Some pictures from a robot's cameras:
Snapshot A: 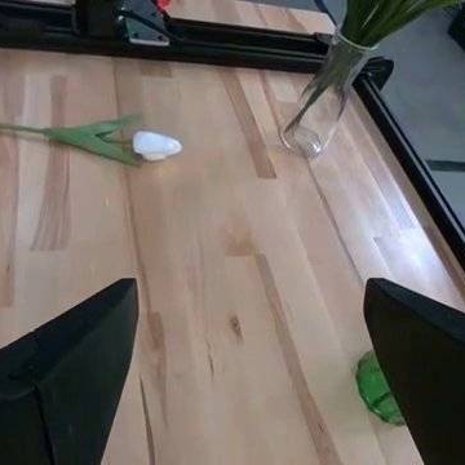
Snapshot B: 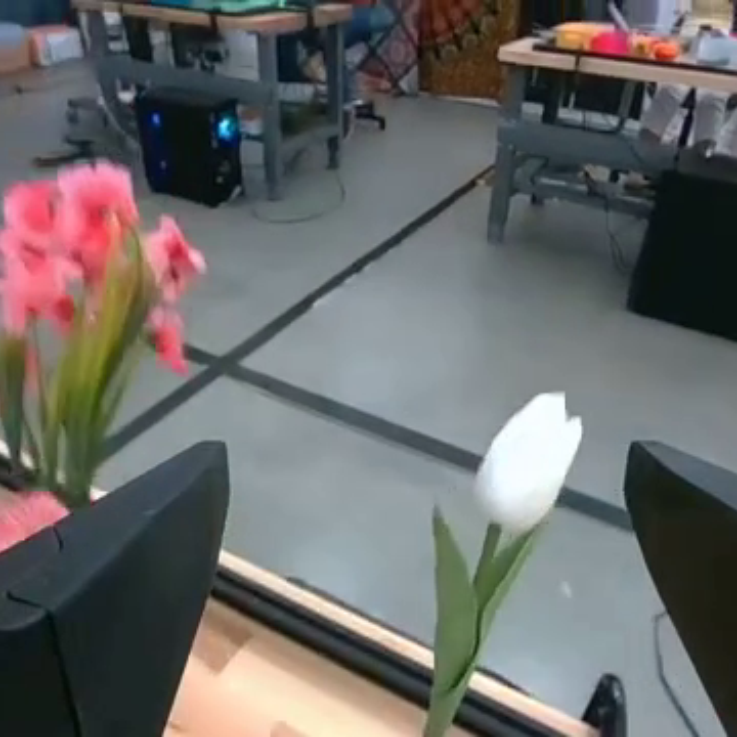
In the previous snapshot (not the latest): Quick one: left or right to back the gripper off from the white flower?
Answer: Right
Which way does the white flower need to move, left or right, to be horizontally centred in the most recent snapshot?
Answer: Left
